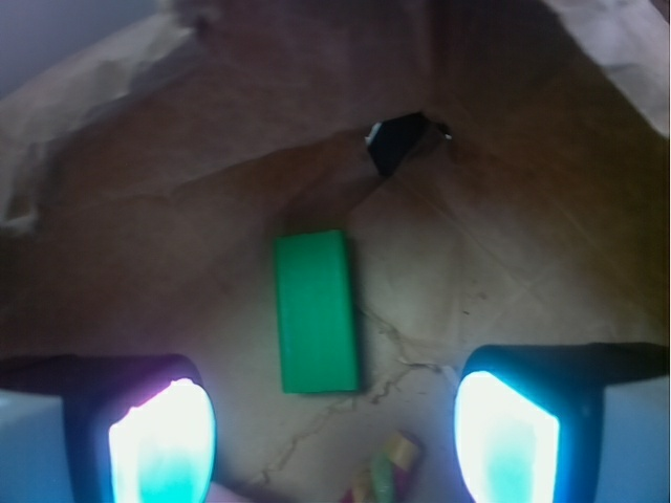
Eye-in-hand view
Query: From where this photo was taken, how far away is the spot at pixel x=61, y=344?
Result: 12.9 cm from the camera.
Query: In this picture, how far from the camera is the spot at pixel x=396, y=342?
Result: The spot at pixel x=396, y=342 sits about 13.8 cm away.
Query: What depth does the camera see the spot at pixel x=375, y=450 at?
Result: Its depth is about 12.8 cm.
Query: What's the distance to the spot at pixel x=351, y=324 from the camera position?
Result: Its depth is about 12.7 cm.
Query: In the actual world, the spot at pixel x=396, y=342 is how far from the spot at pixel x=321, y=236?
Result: My estimate is 5.2 cm.
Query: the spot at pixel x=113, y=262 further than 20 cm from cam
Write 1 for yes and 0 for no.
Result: 0
